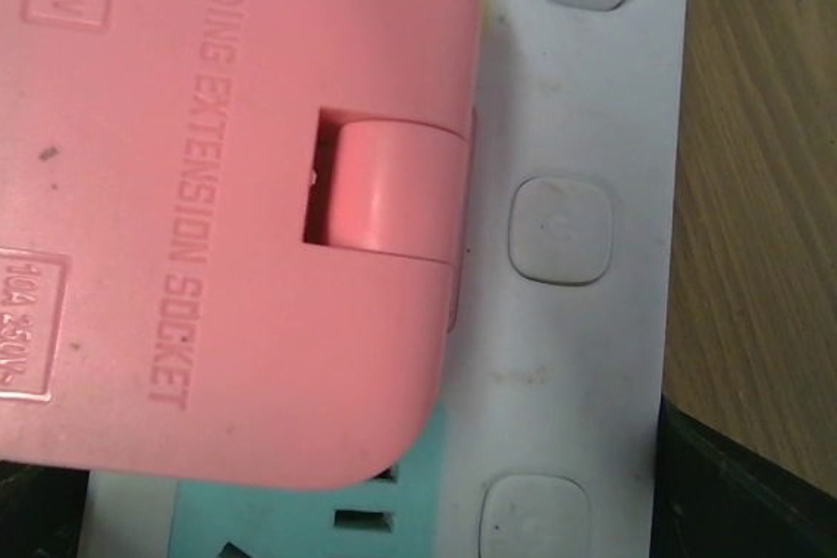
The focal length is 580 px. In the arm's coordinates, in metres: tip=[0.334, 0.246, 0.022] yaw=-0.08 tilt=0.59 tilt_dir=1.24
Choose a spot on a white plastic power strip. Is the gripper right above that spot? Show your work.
White plastic power strip: at (541, 455)
Going straight down, the gripper lands at: (372, 442)
Offset right in the image ~ 0.019 m
Offset up in the image ~ 0.003 m
Image right, in the arm's axes = (cos(yaw), sin(yaw)) = (cos(-0.08), sin(-0.08)) = (0.997, -0.080)
Image up, in the arm's axes = (-sin(yaw), cos(yaw)) = (0.080, 0.997)
Move = offset right * image right + offset up * image up = 0.019 * (0.997, -0.080) + 0.003 * (0.080, 0.997) = (0.019, 0.001) m
New position = tip + move = (0.334, 0.246) + (0.019, 0.001) = (0.353, 0.247) m
Distance to move = sqrt(0.019**2 + 0.001**2) = 0.019 m
Lined up (within 0.02 m)? 0.019 < 0.02, so yes
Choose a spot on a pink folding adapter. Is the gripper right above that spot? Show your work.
Pink folding adapter: at (179, 257)
Going straight down, the gripper lands at: (372, 442)
Offset right in the image ~ -0.025 m
Offset up in the image ~ 0.027 m
Image right, in the arm's axes = (cos(yaw), sin(yaw)) = (cos(-0.08), sin(-0.08)) = (0.997, -0.080)
Image up, in the arm's axes = (-sin(yaw), cos(yaw)) = (0.080, 0.997)
Move = offset right * image right + offset up * image up = -0.025 * (0.997, -0.080) + 0.027 * (0.080, 0.997) = (-0.023, 0.029) m
New position = tip + move = (0.334, 0.246) + (-0.023, 0.029) = (0.311, 0.275) m
Distance to move = sqrt((-0.023)**2 + 0.029**2) = 0.037 m
Lined up (within 0.02 m)? 0.037 >= 0.02, so no
